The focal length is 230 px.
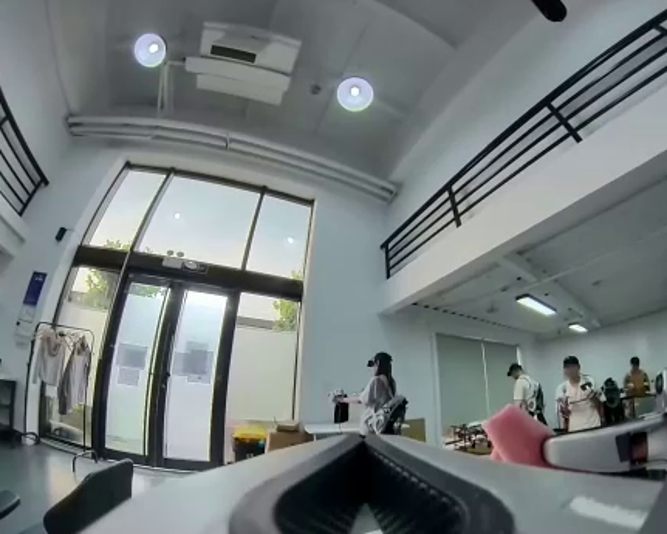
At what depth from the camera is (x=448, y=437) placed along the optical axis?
2.744 m

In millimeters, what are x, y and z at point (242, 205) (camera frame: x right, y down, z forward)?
(-1440, -1009, 3728)

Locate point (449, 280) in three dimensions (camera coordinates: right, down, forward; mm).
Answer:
(1264, 117, 2394)

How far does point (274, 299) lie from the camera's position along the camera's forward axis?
320.2 cm

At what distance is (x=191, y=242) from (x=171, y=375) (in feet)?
5.869

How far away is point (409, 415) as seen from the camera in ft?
8.918

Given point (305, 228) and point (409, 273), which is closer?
point (409, 273)

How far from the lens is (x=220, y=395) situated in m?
2.375

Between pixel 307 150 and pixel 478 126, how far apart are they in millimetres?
2668

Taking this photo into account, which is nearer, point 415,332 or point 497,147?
point 497,147

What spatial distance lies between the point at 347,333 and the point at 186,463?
8.438 feet

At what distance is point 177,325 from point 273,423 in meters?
1.693

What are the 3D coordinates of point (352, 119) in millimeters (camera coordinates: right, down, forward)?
(272, -2603, 3983)

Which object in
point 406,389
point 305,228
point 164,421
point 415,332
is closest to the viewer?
point 164,421

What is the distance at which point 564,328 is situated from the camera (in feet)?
11.855

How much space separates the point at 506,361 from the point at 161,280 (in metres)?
6.245

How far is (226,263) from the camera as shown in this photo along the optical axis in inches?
125.52

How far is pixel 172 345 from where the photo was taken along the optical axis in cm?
248.9

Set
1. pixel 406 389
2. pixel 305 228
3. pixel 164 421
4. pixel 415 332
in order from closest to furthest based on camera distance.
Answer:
pixel 164 421
pixel 406 389
pixel 415 332
pixel 305 228

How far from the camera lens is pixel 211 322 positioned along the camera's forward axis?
2.793 m

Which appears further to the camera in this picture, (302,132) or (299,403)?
(302,132)

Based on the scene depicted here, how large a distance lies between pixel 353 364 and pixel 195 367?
1.987 m

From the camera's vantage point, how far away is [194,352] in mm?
2554
